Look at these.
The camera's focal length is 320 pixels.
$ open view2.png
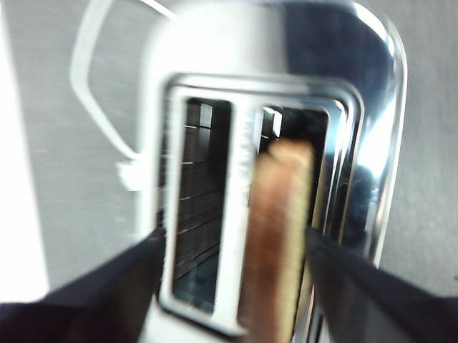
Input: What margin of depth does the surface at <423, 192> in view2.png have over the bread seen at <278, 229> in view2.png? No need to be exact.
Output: around 13 cm
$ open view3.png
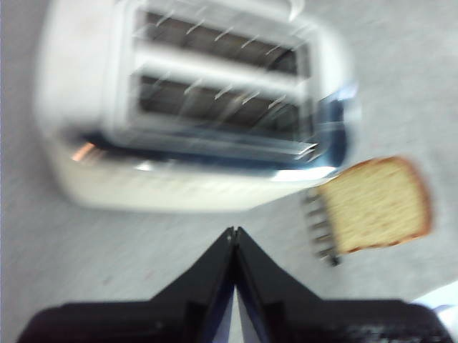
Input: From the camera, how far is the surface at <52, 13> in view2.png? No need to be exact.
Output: around 49 cm
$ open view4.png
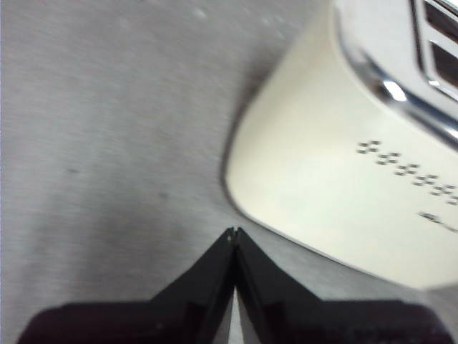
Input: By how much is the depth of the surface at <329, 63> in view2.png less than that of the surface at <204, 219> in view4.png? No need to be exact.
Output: 12 cm
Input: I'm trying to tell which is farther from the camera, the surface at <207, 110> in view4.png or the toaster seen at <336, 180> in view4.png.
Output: the surface at <207, 110> in view4.png
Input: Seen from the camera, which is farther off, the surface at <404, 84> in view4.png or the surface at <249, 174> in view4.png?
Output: the surface at <249, 174> in view4.png
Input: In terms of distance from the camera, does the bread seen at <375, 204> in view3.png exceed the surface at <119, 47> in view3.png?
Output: yes
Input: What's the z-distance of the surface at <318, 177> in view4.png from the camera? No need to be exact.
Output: around 21 cm
